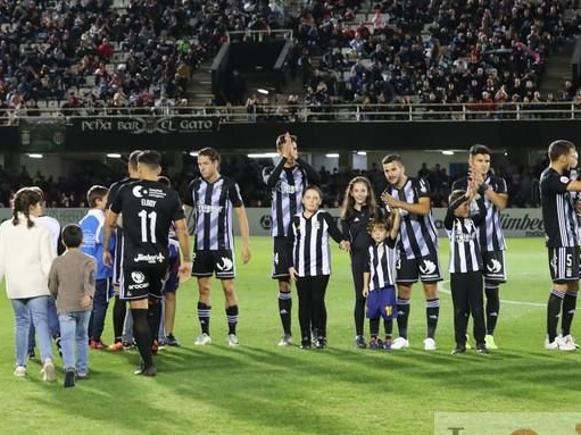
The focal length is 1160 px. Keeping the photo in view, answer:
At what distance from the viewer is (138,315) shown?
10.5 meters

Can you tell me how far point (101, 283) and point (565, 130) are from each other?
101 feet

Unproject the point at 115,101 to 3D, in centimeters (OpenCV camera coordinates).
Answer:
(-696, -461, 4620)

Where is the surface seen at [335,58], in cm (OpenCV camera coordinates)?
(181, -632, 4597)

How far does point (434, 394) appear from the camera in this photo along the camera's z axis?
372 inches

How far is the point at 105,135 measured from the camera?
4528cm

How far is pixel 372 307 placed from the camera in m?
12.3

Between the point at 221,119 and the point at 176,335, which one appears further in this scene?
the point at 221,119

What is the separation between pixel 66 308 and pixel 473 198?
4.29 meters

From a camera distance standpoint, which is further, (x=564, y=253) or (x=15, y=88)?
(x=15, y=88)

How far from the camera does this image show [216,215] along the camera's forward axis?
12.7 metres

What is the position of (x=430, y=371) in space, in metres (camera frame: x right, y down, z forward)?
(1.30, 1.43, 10.67)

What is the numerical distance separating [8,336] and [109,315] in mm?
2571

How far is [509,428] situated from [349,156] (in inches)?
1546

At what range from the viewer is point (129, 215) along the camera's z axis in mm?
10570

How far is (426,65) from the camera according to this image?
146 ft

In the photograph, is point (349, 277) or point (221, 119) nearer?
point (349, 277)

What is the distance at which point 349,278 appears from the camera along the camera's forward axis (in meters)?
22.4

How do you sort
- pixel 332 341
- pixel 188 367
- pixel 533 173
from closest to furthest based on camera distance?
pixel 188 367 < pixel 332 341 < pixel 533 173

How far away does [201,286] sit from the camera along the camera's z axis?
13.0 m

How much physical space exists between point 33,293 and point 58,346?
1.80 m

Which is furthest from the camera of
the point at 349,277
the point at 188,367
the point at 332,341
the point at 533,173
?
the point at 533,173

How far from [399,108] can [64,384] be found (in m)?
34.3
